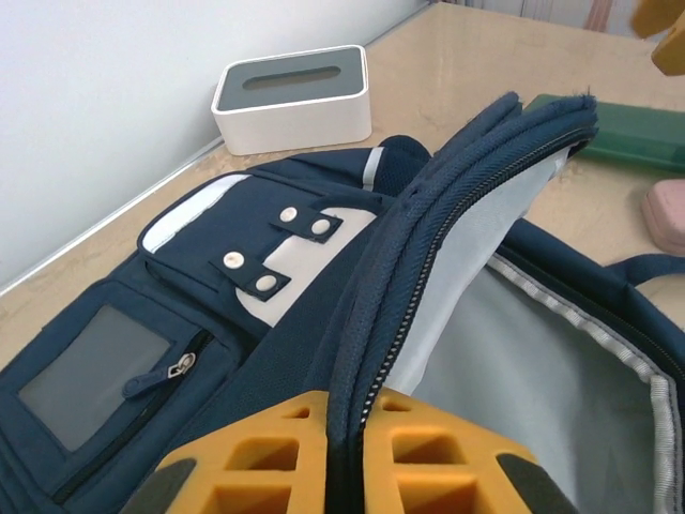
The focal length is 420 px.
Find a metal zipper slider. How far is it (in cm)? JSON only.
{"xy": [139, 384], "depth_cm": 24.9}
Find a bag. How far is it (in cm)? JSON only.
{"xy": [215, 295], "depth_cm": 27.2}
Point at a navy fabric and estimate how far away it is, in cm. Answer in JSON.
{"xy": [636, 270], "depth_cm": 32.1}
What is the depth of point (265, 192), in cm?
34.8
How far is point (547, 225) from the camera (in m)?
0.38
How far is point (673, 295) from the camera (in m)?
0.32
